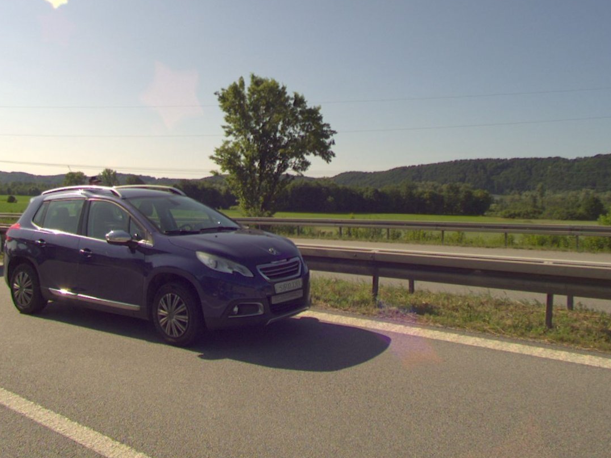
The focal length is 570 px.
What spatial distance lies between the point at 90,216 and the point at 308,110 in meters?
25.1

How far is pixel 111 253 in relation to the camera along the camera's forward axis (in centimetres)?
569

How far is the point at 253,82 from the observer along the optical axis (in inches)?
1220

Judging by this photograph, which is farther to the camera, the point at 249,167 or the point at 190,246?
the point at 249,167

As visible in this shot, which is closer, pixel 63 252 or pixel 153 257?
pixel 153 257

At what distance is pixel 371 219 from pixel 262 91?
9.32 meters

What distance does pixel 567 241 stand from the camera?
21225 mm

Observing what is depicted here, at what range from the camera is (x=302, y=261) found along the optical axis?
19.6 feet

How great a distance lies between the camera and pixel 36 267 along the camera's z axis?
21.3ft

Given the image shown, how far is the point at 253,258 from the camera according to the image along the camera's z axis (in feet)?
17.7

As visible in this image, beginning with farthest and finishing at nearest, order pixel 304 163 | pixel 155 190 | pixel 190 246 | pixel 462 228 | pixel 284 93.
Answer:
pixel 284 93, pixel 304 163, pixel 462 228, pixel 155 190, pixel 190 246

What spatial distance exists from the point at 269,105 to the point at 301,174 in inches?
153

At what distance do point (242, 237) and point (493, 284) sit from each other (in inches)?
107

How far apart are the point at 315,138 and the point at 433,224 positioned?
10.6 meters

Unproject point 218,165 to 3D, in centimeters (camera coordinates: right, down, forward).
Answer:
(-460, -329, 2957)

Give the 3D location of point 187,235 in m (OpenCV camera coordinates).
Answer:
(-1.18, 0.07, 5.58)

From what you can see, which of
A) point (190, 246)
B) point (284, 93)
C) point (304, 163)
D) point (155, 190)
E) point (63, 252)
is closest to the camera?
point (190, 246)

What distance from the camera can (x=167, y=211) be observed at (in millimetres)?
6405

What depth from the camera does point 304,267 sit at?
20.0 feet

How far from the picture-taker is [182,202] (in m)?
7.02

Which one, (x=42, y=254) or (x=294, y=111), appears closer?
(x=42, y=254)

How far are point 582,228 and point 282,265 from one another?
1511 centimetres

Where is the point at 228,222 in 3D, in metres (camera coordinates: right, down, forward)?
(-0.90, -0.07, 6.60)
